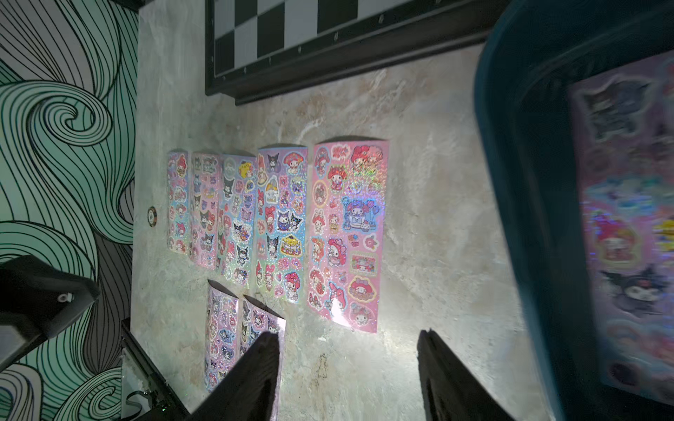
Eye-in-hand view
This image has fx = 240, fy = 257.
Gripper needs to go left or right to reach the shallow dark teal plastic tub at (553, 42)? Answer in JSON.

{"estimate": "right"}

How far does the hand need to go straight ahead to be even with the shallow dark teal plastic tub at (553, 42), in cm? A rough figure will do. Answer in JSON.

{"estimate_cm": 10}

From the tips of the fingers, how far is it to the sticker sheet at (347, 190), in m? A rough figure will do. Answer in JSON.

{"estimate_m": 0.15}

